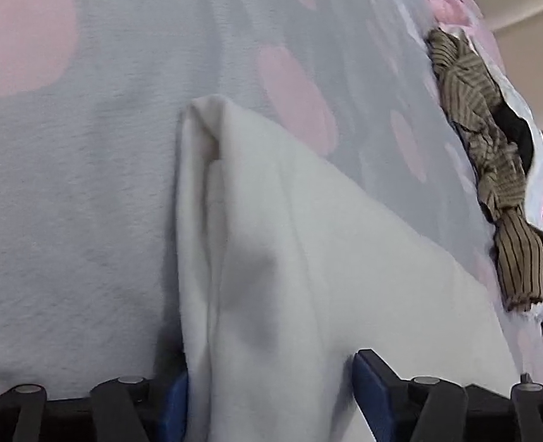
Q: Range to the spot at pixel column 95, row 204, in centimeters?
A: 13.5
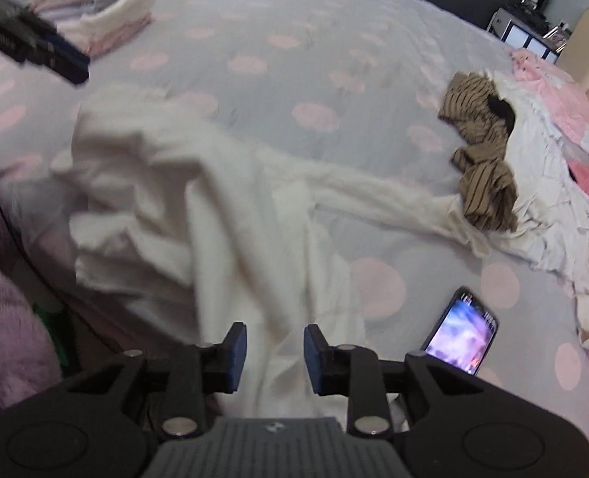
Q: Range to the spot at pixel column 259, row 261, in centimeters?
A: 22.0
